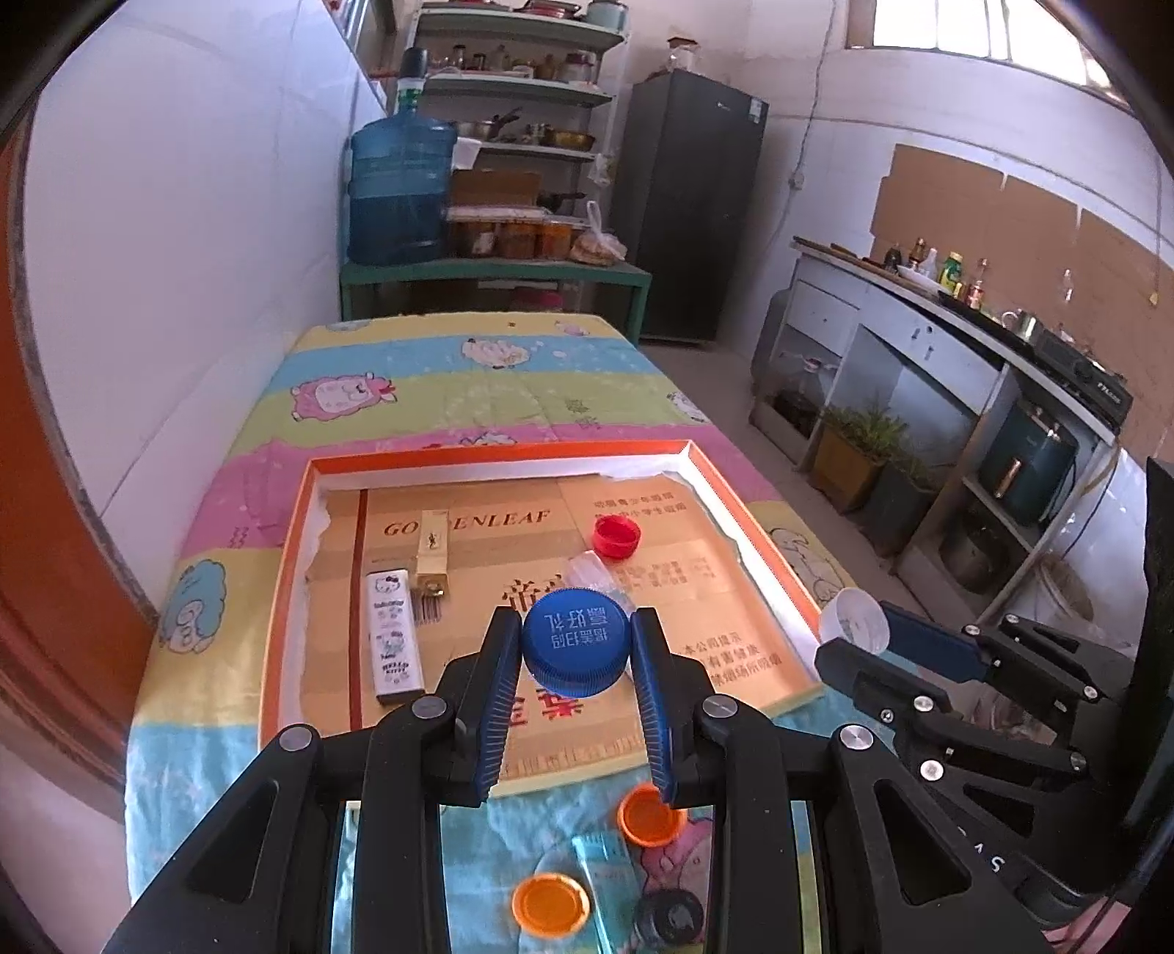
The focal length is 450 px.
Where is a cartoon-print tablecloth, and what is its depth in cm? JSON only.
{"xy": [468, 382], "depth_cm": 46.7}
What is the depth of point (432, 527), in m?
0.266
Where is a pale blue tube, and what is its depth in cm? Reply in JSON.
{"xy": [605, 878], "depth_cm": 13.7}
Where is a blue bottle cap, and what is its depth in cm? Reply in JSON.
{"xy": [577, 638], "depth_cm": 11.2}
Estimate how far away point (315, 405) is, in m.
0.397
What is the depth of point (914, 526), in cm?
105.2
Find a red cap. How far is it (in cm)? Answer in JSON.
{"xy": [613, 536], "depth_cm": 30.0}
